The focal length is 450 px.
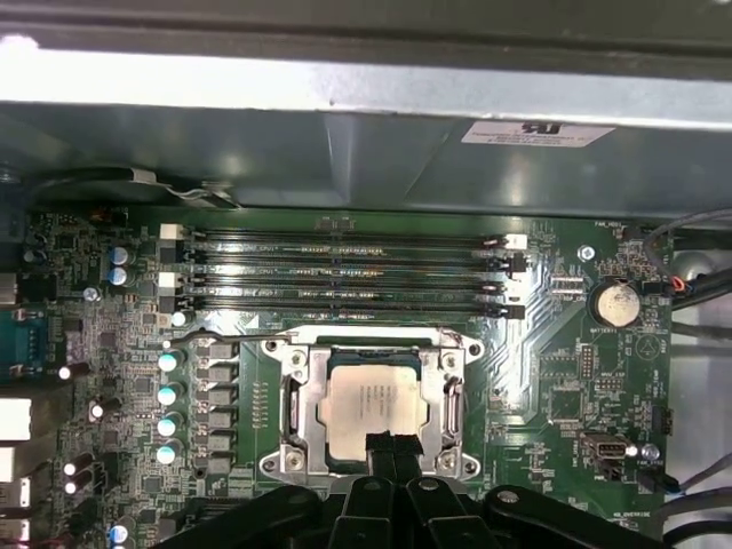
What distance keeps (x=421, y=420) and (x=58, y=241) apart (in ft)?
0.611

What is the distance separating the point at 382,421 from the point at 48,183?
15.8 centimetres

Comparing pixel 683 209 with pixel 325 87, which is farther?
pixel 683 209

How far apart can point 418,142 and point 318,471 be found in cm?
15.7

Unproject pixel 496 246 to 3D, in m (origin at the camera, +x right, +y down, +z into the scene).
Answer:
(0.059, -0.015, 0.204)

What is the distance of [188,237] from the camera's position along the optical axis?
7.78 inches

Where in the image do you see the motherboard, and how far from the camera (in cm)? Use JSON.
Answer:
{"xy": [549, 389], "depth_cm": 21.6}

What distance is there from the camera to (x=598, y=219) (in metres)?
0.210

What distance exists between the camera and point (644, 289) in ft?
0.710

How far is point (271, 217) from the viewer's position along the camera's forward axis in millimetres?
209

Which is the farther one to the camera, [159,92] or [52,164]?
[52,164]

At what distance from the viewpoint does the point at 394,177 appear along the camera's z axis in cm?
15.1

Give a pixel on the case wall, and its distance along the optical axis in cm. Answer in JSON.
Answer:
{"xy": [229, 87], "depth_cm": 6.0}

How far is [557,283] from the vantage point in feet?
0.706

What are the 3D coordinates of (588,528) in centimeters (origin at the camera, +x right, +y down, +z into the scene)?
(4.8, 5.4, 9.6)

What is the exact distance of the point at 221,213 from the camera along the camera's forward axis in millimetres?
208

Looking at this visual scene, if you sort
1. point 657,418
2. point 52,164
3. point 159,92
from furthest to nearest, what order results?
point 657,418 > point 52,164 > point 159,92

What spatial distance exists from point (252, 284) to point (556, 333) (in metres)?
0.146

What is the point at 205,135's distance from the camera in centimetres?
12.5
